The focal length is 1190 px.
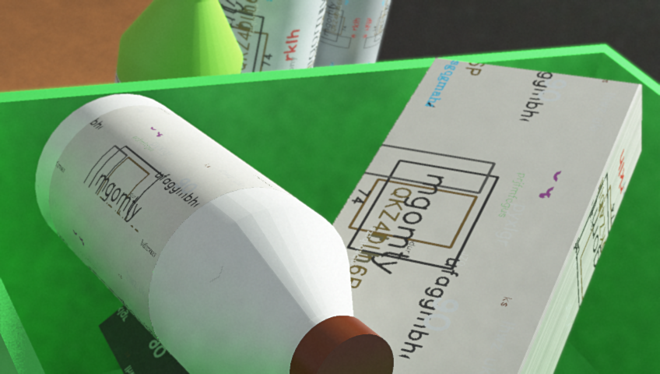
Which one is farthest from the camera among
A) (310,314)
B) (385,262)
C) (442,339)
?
(385,262)

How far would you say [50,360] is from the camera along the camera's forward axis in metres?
0.587

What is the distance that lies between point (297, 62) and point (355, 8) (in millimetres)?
73

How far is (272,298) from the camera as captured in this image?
0.373 m

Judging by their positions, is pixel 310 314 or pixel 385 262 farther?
pixel 385 262

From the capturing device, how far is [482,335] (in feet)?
1.396

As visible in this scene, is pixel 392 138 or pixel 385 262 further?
pixel 392 138

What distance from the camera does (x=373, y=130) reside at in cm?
60.5

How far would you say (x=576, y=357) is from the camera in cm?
69.9

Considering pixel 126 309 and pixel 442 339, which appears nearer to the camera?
pixel 442 339

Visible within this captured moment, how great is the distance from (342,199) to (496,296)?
0.195m

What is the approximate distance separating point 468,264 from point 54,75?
1735 mm

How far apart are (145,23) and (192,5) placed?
2.9cm

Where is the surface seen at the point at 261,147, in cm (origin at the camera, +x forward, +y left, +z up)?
(57.4, 3.3, 1.9)

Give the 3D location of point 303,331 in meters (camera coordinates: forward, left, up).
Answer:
(0.367, 0.008, -0.044)

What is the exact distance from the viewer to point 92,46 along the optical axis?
2.201 metres

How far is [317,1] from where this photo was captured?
2.474 ft

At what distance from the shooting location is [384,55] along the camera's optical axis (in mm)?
1198

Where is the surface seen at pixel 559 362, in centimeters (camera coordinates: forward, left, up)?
(69.2, -13.3, -10.2)

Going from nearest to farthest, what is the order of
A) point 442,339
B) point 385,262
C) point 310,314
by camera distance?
point 310,314
point 442,339
point 385,262

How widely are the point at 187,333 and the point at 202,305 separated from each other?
1.2 centimetres

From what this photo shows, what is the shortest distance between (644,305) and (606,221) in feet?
0.566

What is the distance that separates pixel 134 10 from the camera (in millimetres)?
2357
